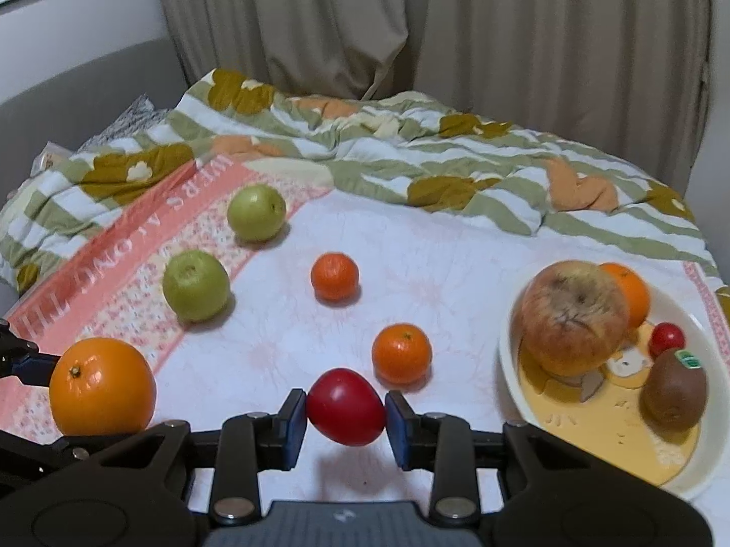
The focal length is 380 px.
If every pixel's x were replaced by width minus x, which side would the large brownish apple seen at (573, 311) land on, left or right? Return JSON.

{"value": "left"}

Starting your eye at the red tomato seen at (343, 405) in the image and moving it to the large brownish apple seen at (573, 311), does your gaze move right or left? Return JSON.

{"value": "right"}

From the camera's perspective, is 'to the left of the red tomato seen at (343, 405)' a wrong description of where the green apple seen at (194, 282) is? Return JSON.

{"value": "no"}

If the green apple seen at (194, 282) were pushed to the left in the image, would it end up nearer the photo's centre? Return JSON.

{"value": "no"}

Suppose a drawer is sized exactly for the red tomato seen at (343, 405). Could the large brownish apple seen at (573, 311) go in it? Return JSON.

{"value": "no"}

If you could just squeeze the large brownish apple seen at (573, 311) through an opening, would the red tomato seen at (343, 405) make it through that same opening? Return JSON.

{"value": "yes"}

